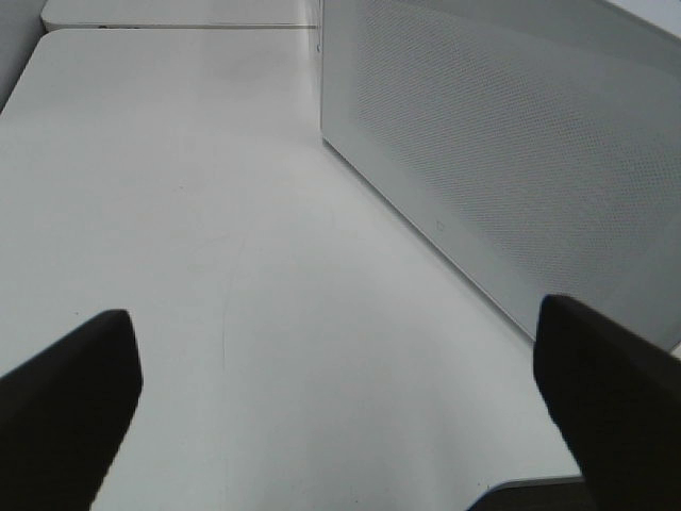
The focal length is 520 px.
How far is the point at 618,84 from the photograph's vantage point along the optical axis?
256 mm

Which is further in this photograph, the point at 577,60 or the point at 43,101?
the point at 43,101

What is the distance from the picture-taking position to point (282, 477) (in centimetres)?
34.0

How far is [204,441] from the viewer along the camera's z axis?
0.353m

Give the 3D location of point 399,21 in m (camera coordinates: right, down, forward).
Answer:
(0.043, -0.147, 0.369)

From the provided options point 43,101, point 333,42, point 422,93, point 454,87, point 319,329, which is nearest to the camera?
point 454,87

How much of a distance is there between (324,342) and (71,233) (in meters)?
0.245

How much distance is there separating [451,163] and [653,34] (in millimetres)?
170

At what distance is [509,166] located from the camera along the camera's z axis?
340mm

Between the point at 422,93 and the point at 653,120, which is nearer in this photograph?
the point at 653,120

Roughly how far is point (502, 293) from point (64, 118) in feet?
1.568

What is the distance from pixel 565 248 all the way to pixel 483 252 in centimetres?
8.1

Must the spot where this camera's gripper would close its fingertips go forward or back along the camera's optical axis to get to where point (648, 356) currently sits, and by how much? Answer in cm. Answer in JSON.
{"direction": "back", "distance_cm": 3.0}

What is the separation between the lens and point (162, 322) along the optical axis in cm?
41.0

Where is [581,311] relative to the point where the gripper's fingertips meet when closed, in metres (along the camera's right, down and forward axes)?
(0.051, -0.015, -0.011)

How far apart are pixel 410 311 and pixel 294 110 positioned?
280 millimetres

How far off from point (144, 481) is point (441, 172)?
0.295m

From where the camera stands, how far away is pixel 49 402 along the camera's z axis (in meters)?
0.086

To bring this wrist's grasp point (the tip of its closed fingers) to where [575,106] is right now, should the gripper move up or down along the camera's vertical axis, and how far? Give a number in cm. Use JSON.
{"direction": "up", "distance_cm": 9.8}

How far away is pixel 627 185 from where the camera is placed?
275mm

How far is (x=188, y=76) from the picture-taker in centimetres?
62.3

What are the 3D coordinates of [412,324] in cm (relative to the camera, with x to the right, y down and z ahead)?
(5.8, 7.3, 41.5)

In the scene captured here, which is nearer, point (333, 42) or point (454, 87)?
point (454, 87)

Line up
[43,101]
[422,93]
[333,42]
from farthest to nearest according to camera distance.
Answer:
1. [43,101]
2. [333,42]
3. [422,93]

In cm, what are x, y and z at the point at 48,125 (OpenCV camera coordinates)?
(-30.5, -11.3, 55.7)

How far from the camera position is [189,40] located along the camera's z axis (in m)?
0.673

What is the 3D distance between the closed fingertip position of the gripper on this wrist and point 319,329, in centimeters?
29.3
